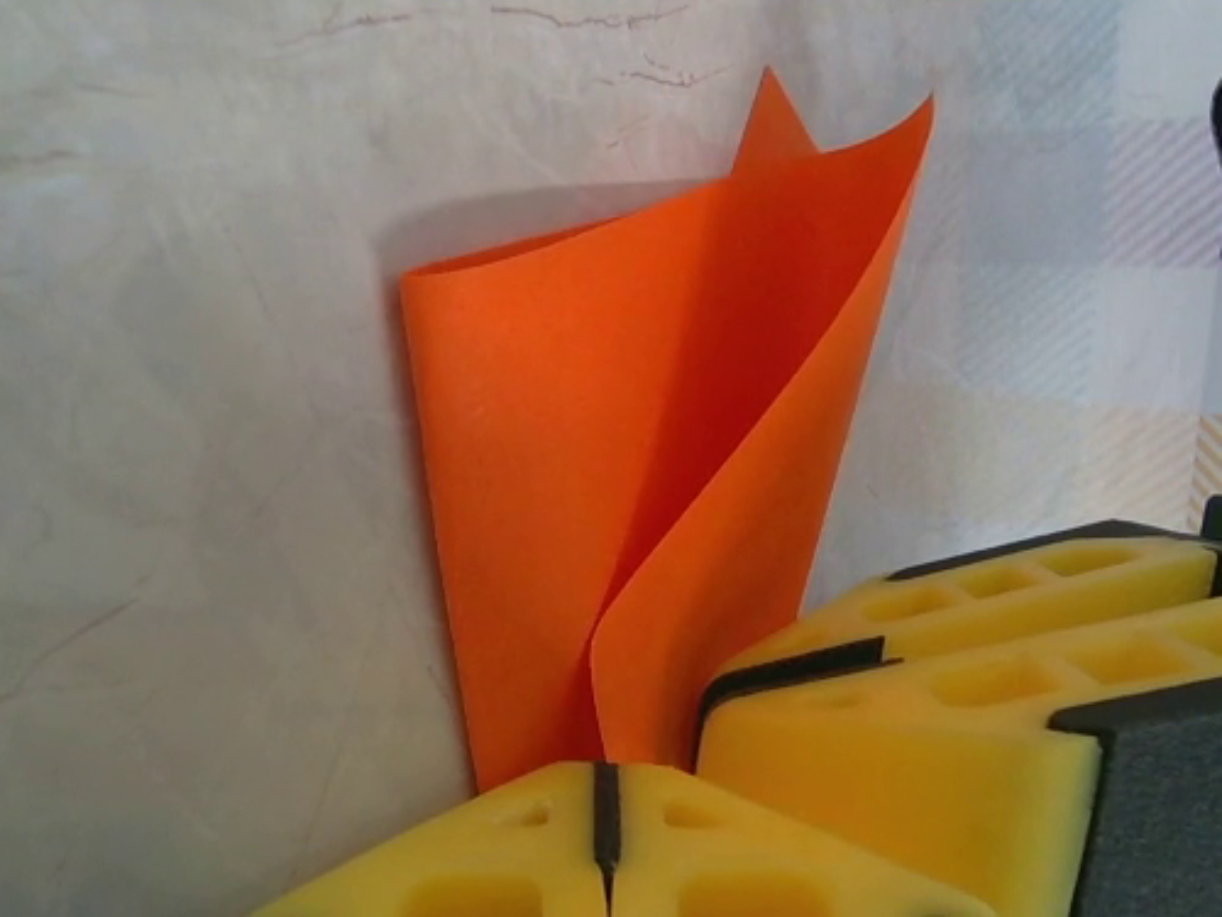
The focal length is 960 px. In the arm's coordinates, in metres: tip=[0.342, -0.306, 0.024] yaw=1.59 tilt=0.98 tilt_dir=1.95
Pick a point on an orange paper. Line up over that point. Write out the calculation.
Orange paper: pixel (641, 380)
Going straight down, the gripper lands at: (555, 798)
Gap right in the image ≈ 0.008 m
Gap up in the image ≈ 0.042 m
Image right, in the arm's axes = (cos(yaw), sin(yaw)) = (cos(1.59), sin(1.59)) = (-0.019, 1.000)
Image up, in the arm's axes = (-sin(yaw), cos(yaw)) = (-1.000, -0.019)
Move = gap right × image right + gap up × image up = 0.008 × (-0.019, 1.000) + 0.042 × (-1.000, -0.019) = (-0.042, 0.007) m
Target = tip + move = (0.342, -0.306) + (-0.042, 0.007) = (0.300, -0.299) m
Distance to move = √((-0.042)² + 0.007²) = 0.043 m
Already lined up (within 0.02 m)? 0.043 ≥ 0.02, so no
